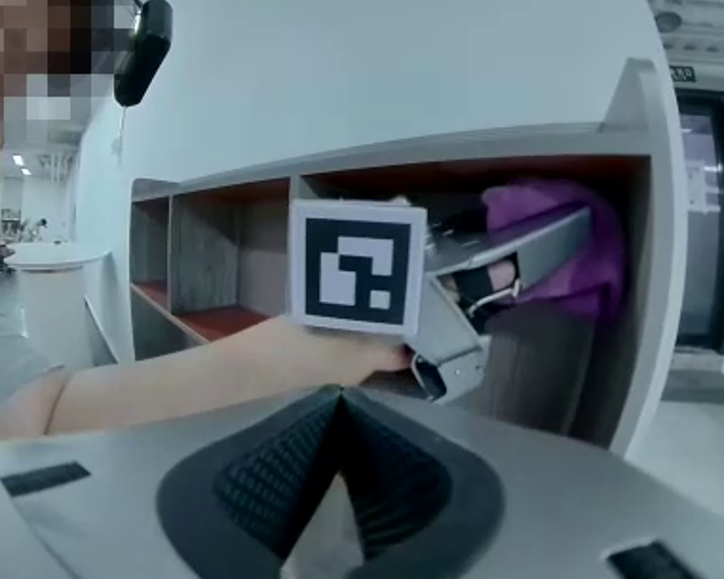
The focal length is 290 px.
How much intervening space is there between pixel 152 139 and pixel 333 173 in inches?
38.45

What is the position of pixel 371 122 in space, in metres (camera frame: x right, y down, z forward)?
(0.014, -0.212, 0.325)

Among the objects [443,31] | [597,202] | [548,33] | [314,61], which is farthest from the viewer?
[314,61]

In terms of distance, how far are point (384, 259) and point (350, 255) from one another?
16 millimetres

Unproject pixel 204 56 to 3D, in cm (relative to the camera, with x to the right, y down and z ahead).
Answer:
(-43.1, -61.9, 55.0)

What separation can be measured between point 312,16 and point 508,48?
1.140 ft

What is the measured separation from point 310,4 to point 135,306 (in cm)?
77.4

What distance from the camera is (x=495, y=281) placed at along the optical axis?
0.147 meters

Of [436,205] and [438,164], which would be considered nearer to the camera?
[438,164]

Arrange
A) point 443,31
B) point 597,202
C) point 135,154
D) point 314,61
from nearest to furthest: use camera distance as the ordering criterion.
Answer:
point 597,202 → point 443,31 → point 314,61 → point 135,154

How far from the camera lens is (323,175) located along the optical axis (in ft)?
0.732

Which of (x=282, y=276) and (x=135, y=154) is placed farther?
(x=135, y=154)

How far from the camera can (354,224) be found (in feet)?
0.409

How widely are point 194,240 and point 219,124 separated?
29.6cm

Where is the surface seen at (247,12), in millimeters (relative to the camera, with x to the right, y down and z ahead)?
(-263, -628, 440)

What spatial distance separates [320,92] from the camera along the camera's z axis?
1.186 ft

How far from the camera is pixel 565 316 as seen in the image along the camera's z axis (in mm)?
246

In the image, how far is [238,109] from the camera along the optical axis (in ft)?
1.560

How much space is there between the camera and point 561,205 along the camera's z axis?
0.155 m

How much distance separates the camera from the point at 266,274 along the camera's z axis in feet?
1.503

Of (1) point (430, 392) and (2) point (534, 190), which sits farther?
(1) point (430, 392)

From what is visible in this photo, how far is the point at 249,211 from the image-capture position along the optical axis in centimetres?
46.8

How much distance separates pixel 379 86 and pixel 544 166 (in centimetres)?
26.7
